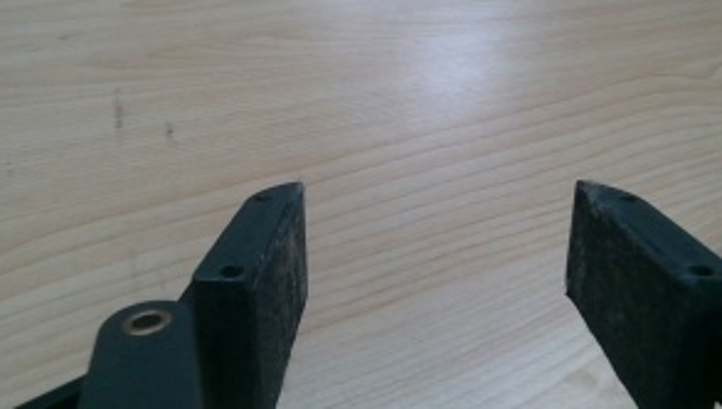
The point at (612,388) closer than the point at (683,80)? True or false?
true

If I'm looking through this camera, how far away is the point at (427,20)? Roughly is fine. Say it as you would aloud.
three hundred sixteen millimetres

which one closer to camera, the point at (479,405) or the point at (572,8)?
the point at (479,405)

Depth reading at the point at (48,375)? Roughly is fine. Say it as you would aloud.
one hundred sixty-eight millimetres

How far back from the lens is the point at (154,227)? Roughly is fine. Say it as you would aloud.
two hundred seven millimetres

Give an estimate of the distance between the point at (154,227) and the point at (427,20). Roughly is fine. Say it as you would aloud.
two hundred millimetres

